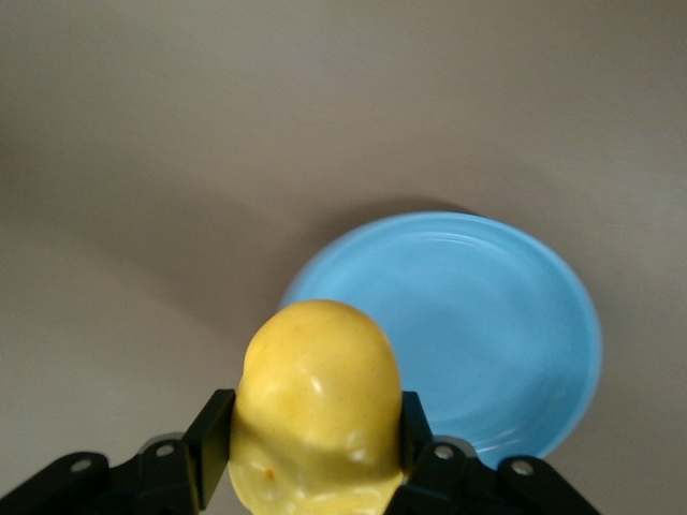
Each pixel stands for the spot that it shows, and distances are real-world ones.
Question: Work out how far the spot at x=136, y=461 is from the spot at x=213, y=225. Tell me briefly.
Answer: The distance is about 6.8 inches.

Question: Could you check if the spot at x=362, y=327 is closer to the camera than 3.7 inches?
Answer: No

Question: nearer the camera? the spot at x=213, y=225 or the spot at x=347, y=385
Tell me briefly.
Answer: The spot at x=347, y=385 is nearer the lens.

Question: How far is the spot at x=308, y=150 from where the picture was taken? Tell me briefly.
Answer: It's about 9.7 inches away.

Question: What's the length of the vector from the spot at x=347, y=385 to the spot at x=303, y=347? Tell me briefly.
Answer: My estimate is 0.7 inches.

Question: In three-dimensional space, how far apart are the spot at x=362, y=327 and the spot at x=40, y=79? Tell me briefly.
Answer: Approximately 10.0 inches.

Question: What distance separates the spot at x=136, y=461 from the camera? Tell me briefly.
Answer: The spot at x=136, y=461 sits about 4.5 inches away.

